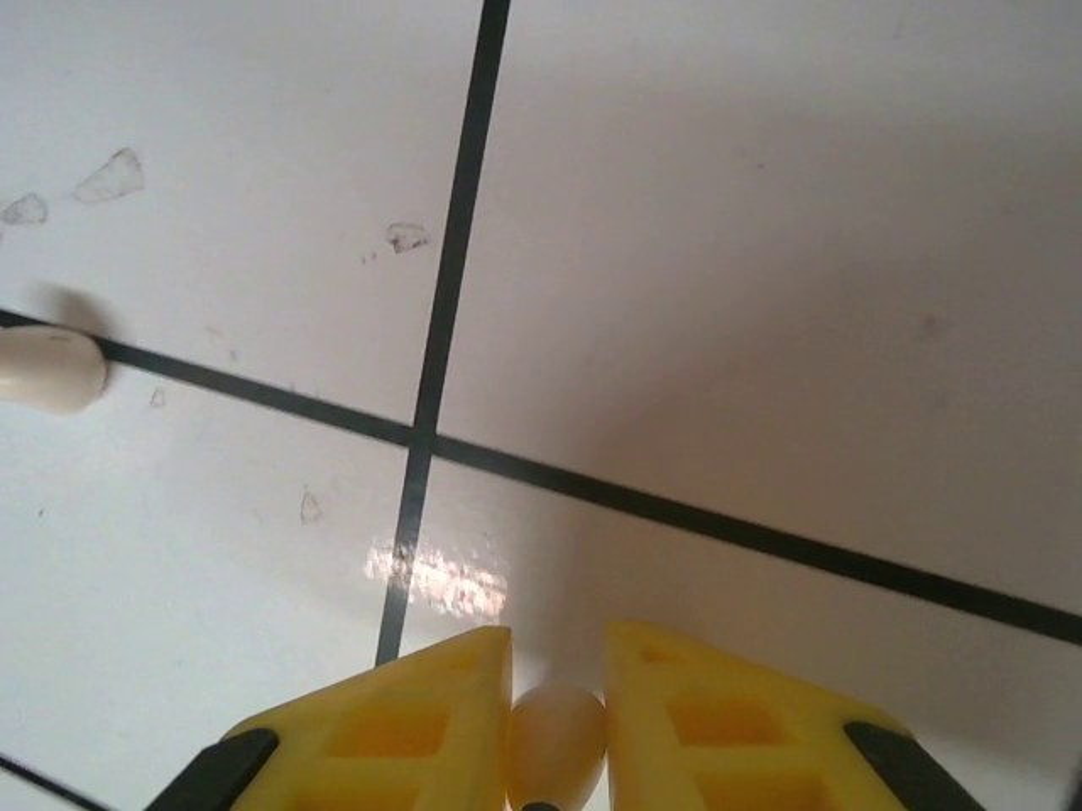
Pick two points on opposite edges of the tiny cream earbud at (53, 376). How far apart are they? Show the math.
True size ≈ 1.6 cm
Edge pixels: (53, 328), (53, 413)
Size in the image = 413 − 328 = 85 px
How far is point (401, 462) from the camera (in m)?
0.107
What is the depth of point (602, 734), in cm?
9.4
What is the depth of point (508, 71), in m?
0.092
